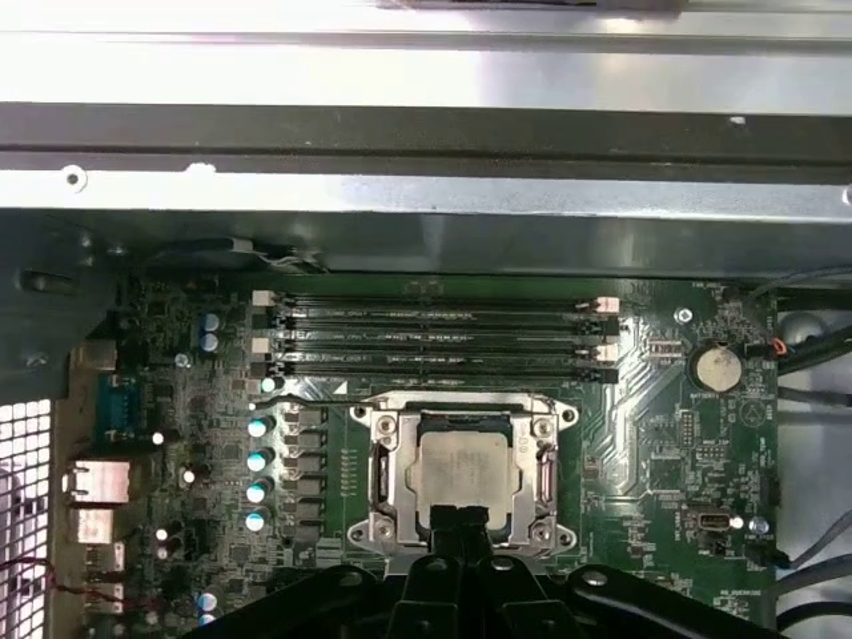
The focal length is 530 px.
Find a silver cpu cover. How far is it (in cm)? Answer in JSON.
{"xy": [447, 449], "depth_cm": 23.0}
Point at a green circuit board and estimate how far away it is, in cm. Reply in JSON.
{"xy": [663, 451], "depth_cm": 23.8}
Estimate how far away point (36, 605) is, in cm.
19.9
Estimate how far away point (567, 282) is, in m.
0.234
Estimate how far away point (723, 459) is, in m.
0.238
